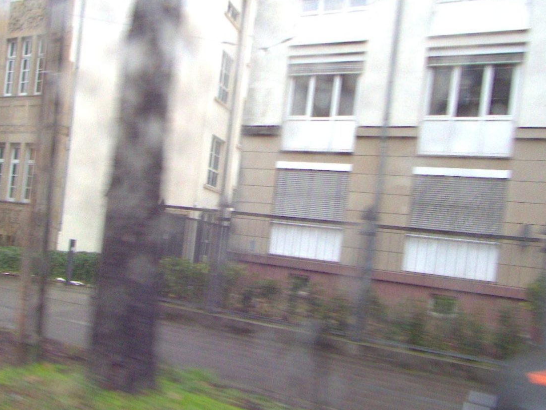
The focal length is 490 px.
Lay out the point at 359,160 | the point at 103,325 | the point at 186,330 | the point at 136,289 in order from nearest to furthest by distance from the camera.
the point at 136,289 < the point at 103,325 < the point at 186,330 < the point at 359,160

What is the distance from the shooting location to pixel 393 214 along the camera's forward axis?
43.9ft

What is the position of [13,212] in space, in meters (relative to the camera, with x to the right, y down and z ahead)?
(-9.39, 0.23, 16.97)

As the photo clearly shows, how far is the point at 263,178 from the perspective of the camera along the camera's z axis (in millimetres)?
14764

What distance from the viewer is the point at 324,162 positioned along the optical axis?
1420 cm

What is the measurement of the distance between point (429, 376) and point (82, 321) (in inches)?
208

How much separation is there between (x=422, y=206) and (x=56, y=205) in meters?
10.4

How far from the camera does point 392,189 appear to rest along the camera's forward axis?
44.3ft

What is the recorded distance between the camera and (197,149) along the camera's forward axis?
22.4 meters

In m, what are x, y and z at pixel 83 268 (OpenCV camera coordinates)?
(-6.13, 1.95, 15.25)

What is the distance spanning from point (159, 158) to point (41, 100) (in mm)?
1351

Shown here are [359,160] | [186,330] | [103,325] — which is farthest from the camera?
[359,160]

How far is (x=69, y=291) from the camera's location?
40.2ft

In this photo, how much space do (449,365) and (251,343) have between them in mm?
2846

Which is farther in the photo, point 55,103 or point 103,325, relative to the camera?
point 103,325

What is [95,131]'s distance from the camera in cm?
1945

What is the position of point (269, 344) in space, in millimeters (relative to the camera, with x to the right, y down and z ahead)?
(-58, 2134, 7741)

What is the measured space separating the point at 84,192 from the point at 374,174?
11.5 m

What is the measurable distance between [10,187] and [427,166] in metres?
15.2

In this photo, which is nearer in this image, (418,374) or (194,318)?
(418,374)

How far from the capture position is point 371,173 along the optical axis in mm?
13746

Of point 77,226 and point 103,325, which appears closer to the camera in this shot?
point 103,325

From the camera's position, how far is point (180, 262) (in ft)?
36.1
